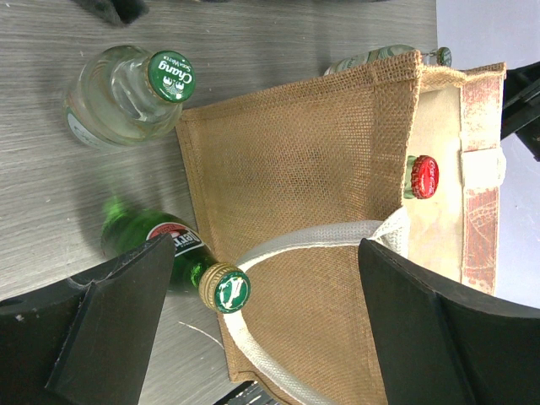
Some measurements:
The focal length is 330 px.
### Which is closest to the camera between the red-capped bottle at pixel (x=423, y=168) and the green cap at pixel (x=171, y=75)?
The green cap.

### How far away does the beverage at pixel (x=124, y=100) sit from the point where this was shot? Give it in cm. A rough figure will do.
Estimated at 19 cm.

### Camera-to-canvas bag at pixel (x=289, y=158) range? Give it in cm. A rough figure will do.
Estimated at 25 cm.

